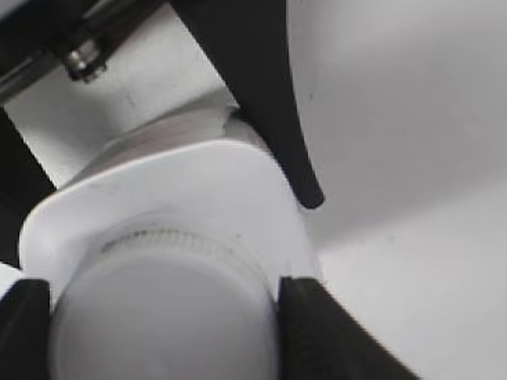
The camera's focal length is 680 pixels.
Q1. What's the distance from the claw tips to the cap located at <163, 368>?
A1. 0.023 m

